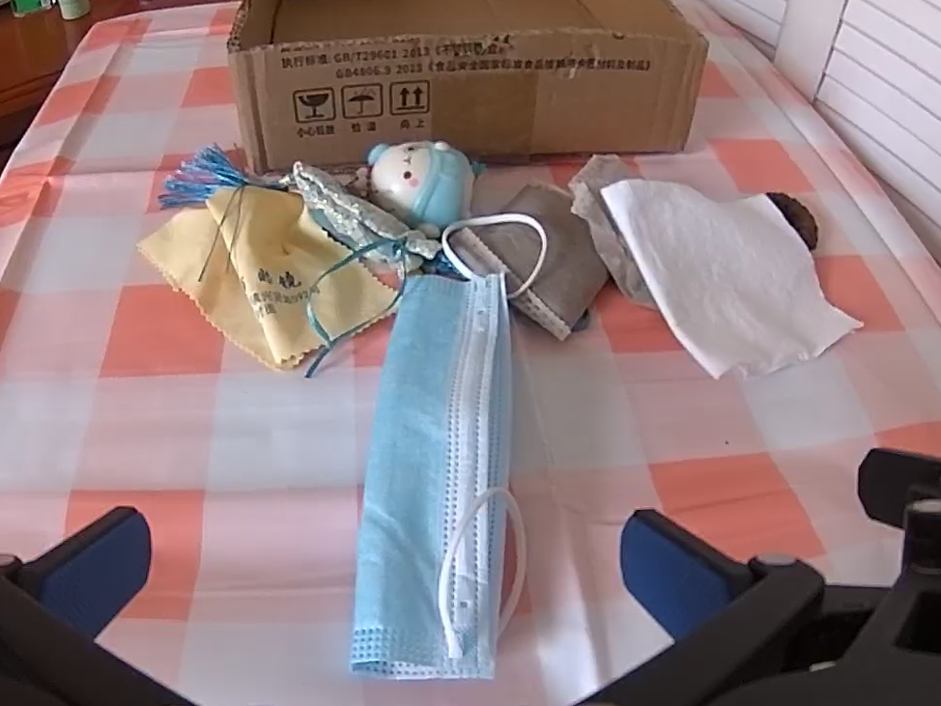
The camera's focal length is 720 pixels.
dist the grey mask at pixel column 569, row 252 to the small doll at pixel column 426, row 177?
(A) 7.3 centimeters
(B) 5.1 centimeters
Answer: A
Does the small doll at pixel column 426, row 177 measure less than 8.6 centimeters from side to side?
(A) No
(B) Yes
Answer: B
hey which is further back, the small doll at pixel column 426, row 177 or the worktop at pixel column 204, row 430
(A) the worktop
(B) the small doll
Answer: B
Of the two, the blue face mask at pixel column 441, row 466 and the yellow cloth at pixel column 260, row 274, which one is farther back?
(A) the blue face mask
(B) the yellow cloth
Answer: B
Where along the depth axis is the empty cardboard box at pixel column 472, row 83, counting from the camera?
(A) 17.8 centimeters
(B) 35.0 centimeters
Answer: B
